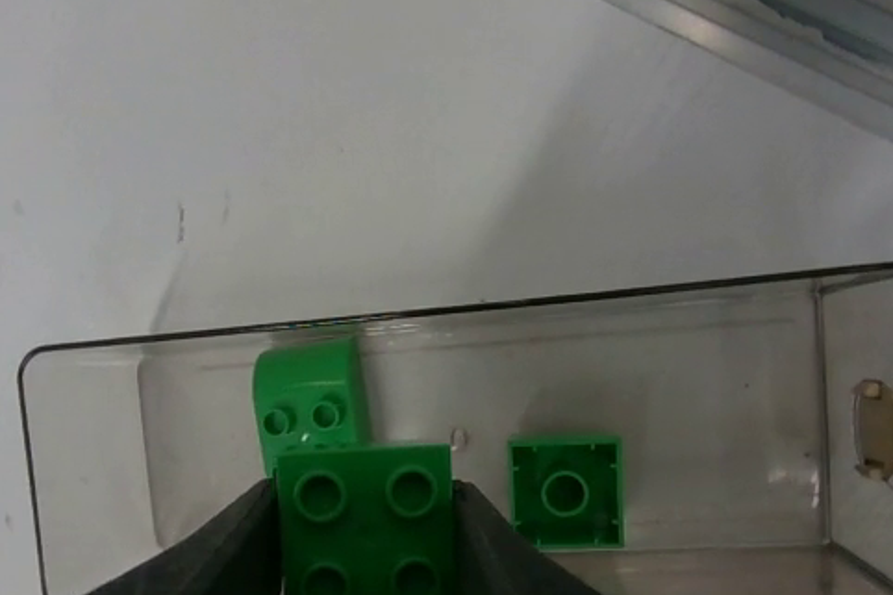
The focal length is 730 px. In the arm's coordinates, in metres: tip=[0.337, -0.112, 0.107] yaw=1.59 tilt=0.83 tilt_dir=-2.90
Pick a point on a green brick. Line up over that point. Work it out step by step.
Green brick: at (364, 510)
Spot straight below the gripper: (365, 501)
Error right in the picture ≈ 0.005 m
Error up in the picture ≈ 0.001 m
Picture right, in the arm's axes = (cos(yaw), sin(yaw)) = (cos(1.59), sin(1.59)) = (-0.019, 1.000)
Picture up, in the arm's axes = (-sin(yaw), cos(yaw)) = (-1.000, -0.019)
Move = error right × picture right + error up × picture up = 0.005 × (-0.019, 1.000) + 0.001 × (-1.000, -0.019) = (-0.001, 0.005) m
Goal = tip + move = (0.337, -0.112) + (-0.001, 0.005) = (0.336, -0.107) m
Length of the move = √((-0.001)² + 0.005²) = 0.005 m
Lined up to begin with (within 0.02 m)? 0.005 < 0.02, so yes
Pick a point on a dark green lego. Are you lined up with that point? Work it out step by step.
Dark green lego: at (310, 386)
Spot straight below the gripper: (365, 501)
Error right in the picture ≈ -0.036 m
Error up in the picture ≈ 0.021 m
Picture right, in the arm's axes = (cos(yaw), sin(yaw)) = (cos(1.59), sin(1.59)) = (-0.019, 1.000)
Picture up, in the arm's axes = (-sin(yaw), cos(yaw)) = (-1.000, -0.019)
Move = error right × picture right + error up × picture up = -0.036 × (-0.019, 1.000) + 0.021 × (-1.000, -0.019) = (-0.020, -0.036) m
Goal = tip + move = (0.337, -0.112) + (-0.020, -0.036) = (0.317, -0.148) m
Length of the move = √((-0.020)² + (-0.036)²) = 0.041 m
Lined up (within 0.02 m)? 0.041 ≥ 0.02, so no
